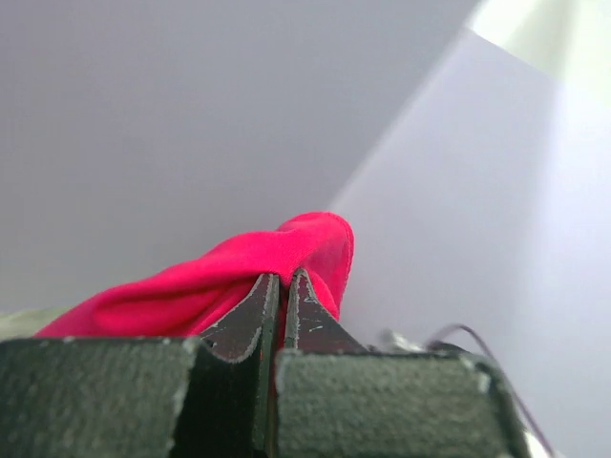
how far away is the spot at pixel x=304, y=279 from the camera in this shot 12.9cm or so.
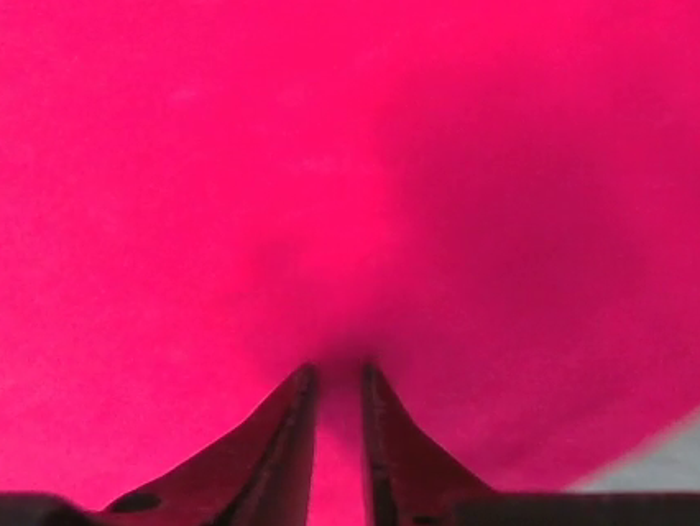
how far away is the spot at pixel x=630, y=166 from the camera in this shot 13.0cm or so.
